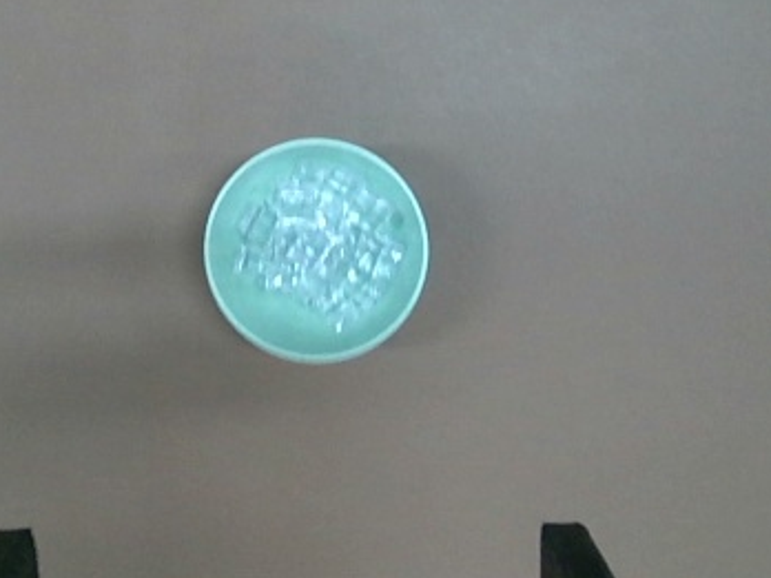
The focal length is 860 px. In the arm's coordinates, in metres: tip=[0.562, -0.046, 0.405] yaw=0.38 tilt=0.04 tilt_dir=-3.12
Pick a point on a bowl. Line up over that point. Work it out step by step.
Bowl: pixel (317, 251)
Spot straight below the gripper: (344, 261)
Error right in the picture ≈ -0.017 m
Error up in the picture ≈ 0.007 m
Picture right, in the arm's axes = (cos(yaw), sin(yaw)) = (cos(0.38), sin(0.38)) = (0.929, 0.371)
Picture up, in the arm's axes = (-sin(yaw), cos(yaw)) = (-0.371, 0.929)
Move = error right · picture right + error up · picture up = -0.017 · (0.929, 0.371) + 0.007 · (-0.371, 0.929) = (-0.018, 0.000) m
New position = tip + move = (0.562, -0.046) + (-0.018, 0.000) = (0.544, -0.046) m
Length of the move = √((-0.018)² + 0.000²) = 0.018 m
Already lined up (within 0.02 m)? 0.018 < 0.02, so yes
